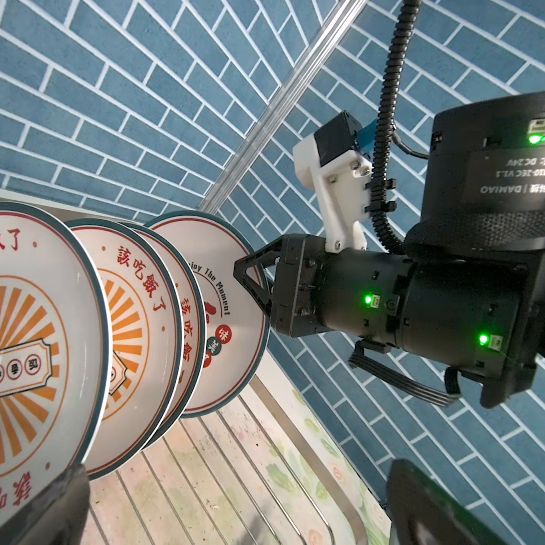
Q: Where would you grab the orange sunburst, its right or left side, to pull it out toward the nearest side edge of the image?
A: Left.
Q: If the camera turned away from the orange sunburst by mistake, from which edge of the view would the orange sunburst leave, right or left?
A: Left.
